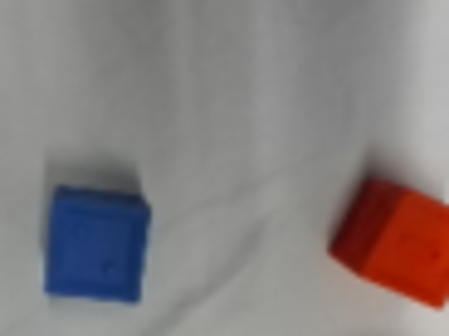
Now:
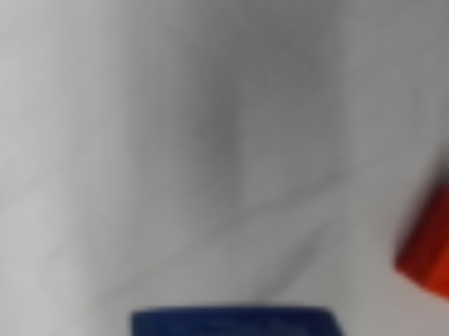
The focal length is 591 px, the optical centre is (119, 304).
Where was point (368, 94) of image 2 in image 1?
[305, 97]
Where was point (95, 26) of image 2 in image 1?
[45, 25]
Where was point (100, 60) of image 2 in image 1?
[51, 60]
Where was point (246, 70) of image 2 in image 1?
[194, 72]
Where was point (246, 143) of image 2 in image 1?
[195, 143]
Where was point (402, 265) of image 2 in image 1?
[338, 255]
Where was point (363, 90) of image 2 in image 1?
[301, 93]
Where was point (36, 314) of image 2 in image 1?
out of view
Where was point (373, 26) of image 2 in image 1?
[309, 33]
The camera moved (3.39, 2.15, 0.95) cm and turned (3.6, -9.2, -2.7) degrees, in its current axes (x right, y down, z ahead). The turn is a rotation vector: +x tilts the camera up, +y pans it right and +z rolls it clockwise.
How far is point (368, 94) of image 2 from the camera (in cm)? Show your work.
Same point in image 1: (305, 97)
Lens distortion: small
With the camera's turn undone = (305, 97) rotated by (-3.6, 9.2, 2.7) degrees = (420, 137)
Parallax in x = 420 - 368 = 52 px
Pixels from centre = 420 - 119 = 301 px
Depth = (focal length * move right - pixels from centre * move ahead) / parallax = (591 * 3.39 - 301 * 0.95) / 52 = (2003.49 - 285.95) / 52 = 1717.54 / 52 = 33.0 cm
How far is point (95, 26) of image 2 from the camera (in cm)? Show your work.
Same point in image 1: (45, 25)
Lens distortion: small
With the camera's turn undone = (45, 25) rotated by (-3.6, 9.2, 2.7) degrees = (153, 70)
Parallax in x = 153 - 95 = 58 px
Pixels from centre = 153 - 119 = 34 px
Depth = (focal length * move right - pixels from centre * move ahead) / parallax = (591 * 3.39 - 34 * 0.95) / 58 = (2003.49 - 32.3) / 58 = 1971.19 / 58 = 34.0 cm
